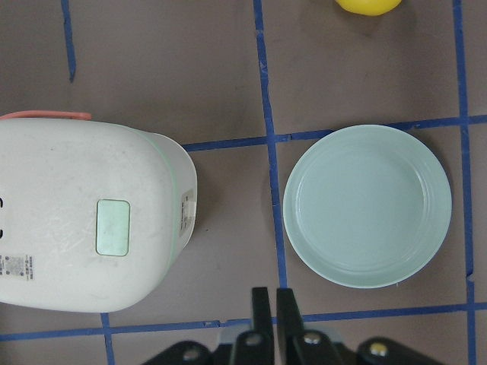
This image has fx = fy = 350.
the button actual length: 0.04 meters.
